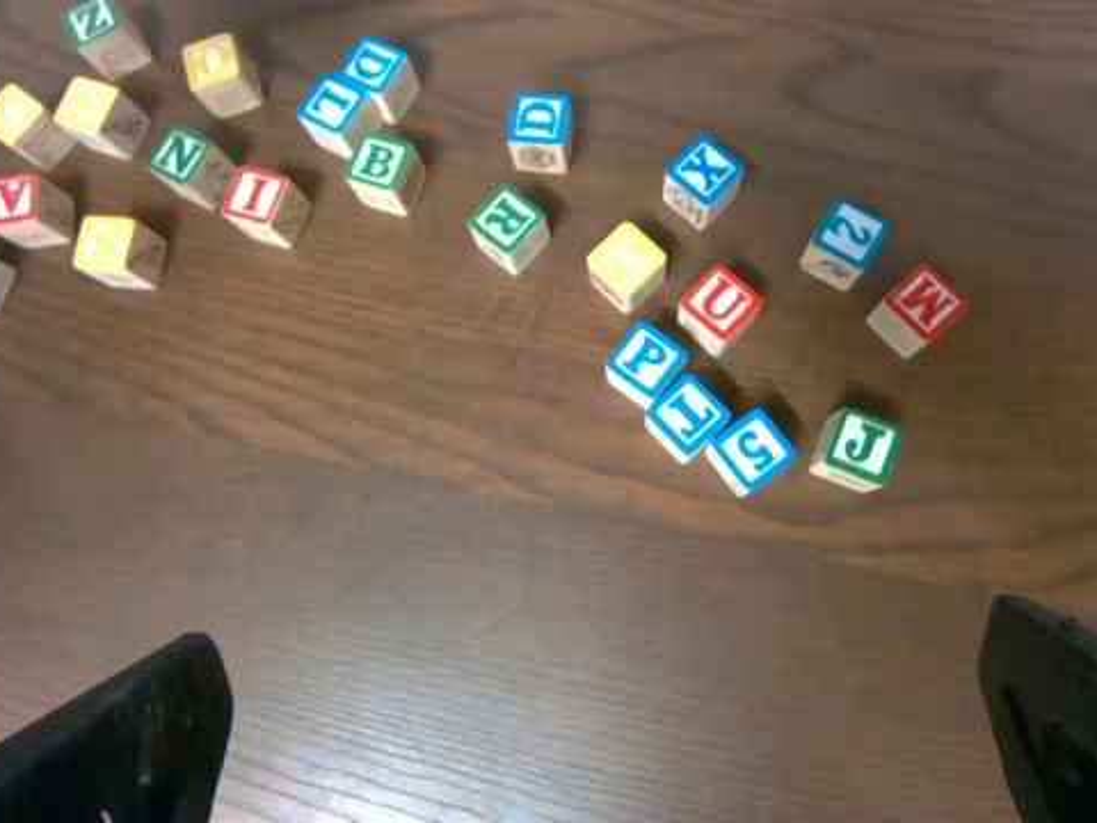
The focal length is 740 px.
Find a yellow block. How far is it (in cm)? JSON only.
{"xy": [12, 113], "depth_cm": 41.9}
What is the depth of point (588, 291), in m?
0.404
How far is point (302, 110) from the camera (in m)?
0.406
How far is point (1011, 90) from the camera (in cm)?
41.2
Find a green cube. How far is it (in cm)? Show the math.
Location: (855, 453)
Opposite edges: (822, 437), (893, 463)
Size in pixels = √((893 − 822)² + (463 − 437)²) = 76 px
True size ≈ 3.4 cm
Distance = focal length × true size / size in pixels = 740 × 3.4 / 76 = 33.1 cm
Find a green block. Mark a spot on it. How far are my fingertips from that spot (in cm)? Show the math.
Where the fingertips would meet: pixel (580, 680), depth ≈ 9.5 cm
Green block: pixel (506, 218), depth ≈ 38.4 cm
Ahead = object depth − fingertip depth = 38.4 − 9.5 = 28.9 cm
Right of the fingertips ≈ -3.9 cm
Down from the fingertips ≈ -13.3 cm
Straight-line distance = √(ahead² + right² + down²) = √(28.9² + (-3.9)² + (-13.3)²) = 32.1 cm
